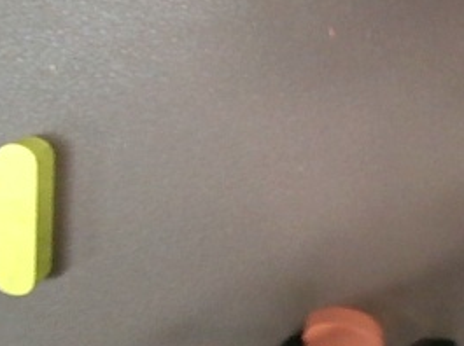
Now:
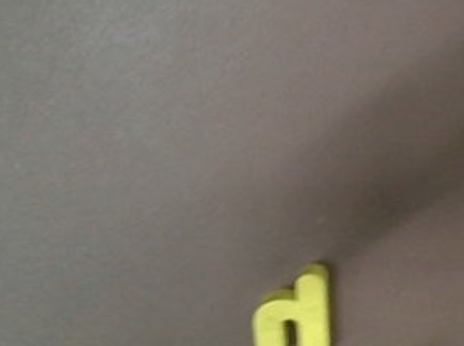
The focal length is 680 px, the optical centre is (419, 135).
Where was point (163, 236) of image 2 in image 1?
out of view
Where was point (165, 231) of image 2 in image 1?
out of view
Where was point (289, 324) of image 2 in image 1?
out of view
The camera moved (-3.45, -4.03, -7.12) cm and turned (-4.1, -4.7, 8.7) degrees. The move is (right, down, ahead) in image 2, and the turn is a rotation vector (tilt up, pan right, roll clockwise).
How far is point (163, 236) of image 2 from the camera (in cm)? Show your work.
Match in image 1: out of view, so can't triangulate
Depth by eye ≈ 21.5 cm
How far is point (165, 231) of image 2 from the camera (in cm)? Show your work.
Match in image 1: out of view, so can't triangulate
Depth by eye ≈ 21.5 cm
